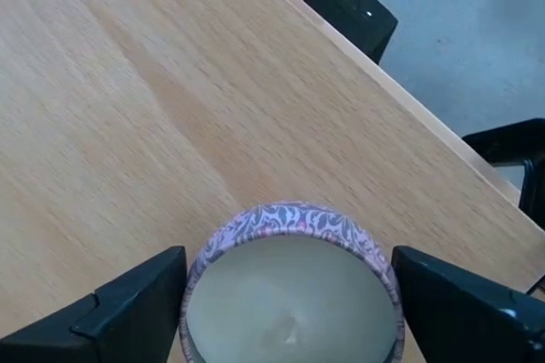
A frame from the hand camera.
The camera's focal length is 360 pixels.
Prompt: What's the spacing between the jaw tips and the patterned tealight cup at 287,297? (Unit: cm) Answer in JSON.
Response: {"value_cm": 1.7}

